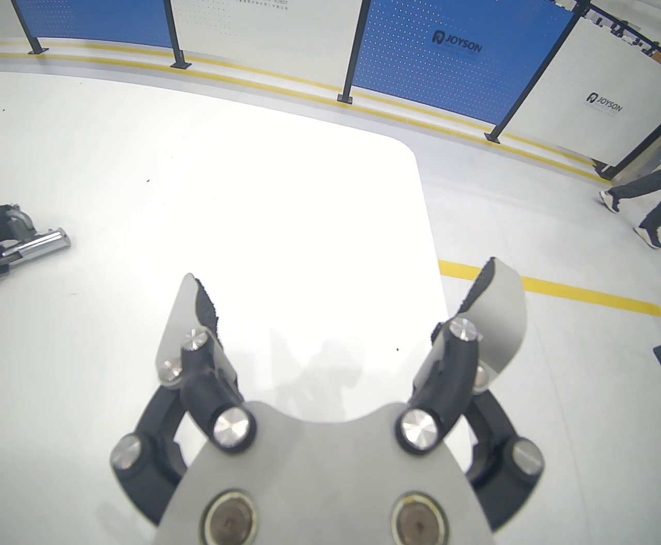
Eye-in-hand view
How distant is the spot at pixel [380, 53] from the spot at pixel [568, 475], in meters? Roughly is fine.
2.70 m
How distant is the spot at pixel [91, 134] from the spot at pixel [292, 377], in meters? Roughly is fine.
0.40 m
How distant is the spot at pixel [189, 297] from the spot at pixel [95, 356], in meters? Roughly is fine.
0.16 m
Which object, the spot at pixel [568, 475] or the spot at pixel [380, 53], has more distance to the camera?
the spot at pixel [380, 53]
